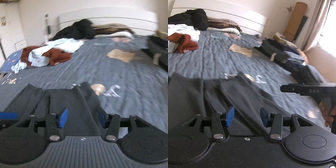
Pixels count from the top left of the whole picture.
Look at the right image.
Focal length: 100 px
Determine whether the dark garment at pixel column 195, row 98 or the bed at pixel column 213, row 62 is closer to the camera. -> dark garment
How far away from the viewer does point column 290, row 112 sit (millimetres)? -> 329
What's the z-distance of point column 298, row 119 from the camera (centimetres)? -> 8.2
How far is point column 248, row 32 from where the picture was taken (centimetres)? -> 152.2
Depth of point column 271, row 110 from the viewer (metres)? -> 0.287
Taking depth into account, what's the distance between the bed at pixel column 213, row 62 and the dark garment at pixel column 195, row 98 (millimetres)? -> 249
